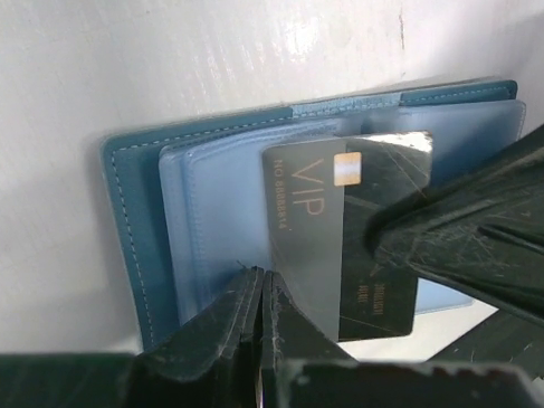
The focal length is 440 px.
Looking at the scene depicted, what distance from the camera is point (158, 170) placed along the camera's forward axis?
0.401ft

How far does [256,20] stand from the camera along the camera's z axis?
0.121m

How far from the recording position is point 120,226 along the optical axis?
0.123 metres

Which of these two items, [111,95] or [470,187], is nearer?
[111,95]

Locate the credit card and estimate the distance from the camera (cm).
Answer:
[355, 230], 15.1 cm

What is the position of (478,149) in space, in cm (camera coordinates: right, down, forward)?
(7.9, -2.1, 16.7)

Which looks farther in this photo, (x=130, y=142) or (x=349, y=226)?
(x=349, y=226)

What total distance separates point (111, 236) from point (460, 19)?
13.9 cm

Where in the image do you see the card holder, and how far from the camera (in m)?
(136, 212), 0.124 m

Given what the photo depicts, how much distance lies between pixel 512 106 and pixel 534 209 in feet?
0.155

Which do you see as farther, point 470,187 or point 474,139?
point 474,139

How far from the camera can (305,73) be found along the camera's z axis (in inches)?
5.33

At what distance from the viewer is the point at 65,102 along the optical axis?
0.107 metres

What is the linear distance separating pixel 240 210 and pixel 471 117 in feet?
0.302

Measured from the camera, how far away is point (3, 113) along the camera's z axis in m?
0.101

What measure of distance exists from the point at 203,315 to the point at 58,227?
5.0cm

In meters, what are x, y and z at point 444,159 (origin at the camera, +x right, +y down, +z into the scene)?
(0.064, -0.017, 0.163)

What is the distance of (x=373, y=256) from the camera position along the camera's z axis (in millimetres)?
153

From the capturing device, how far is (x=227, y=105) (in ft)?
0.418
